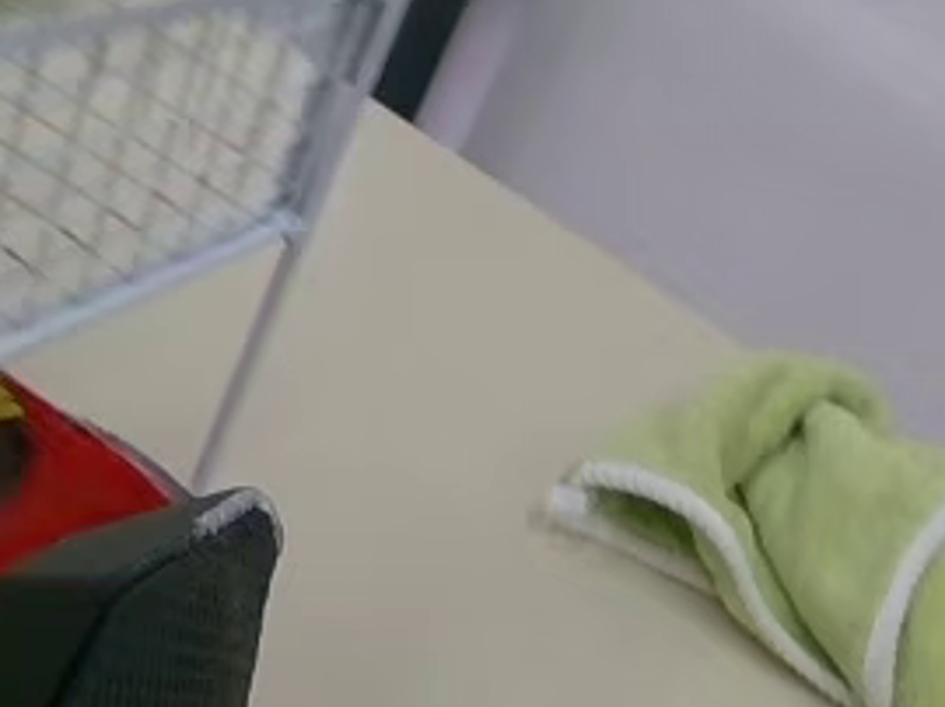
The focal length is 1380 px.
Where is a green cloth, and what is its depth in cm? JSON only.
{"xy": [771, 488], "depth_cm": 47.4}
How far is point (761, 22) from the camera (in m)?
0.749
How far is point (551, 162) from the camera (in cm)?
83.1
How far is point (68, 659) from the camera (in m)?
0.069
